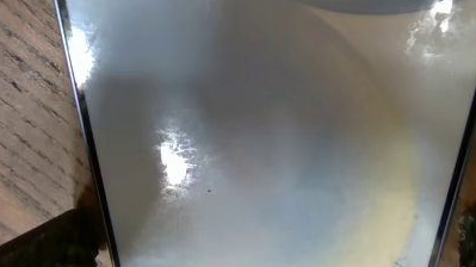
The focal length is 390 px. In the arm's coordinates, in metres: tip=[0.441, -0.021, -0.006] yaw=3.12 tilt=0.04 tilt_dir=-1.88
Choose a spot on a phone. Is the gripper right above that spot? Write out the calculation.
Phone: at (284, 8)
Where the gripper would land: (279, 231)
Offset right in the picture ≈ 0.001 m
Offset up in the picture ≈ 0.056 m
Picture right, in the arm's axes = (cos(yaw), sin(yaw)) = (cos(3.12), sin(3.12)) = (-1.000, 0.022)
Picture up, in the arm's axes = (-sin(yaw), cos(yaw)) = (-0.022, -1.000)
Move = offset right × picture right + offset up × picture up = 0.001 × (-1.000, 0.022) + 0.056 × (-0.022, -1.000) = (-0.002, -0.056) m
Goal = tip + move = (0.441, -0.021) + (-0.002, -0.056) = (0.439, -0.077) m
Distance to move = √((-0.002)² + (-0.056)²) = 0.056 m
Lined up (within 0.02 m)? 0.056 ≥ 0.02, so no
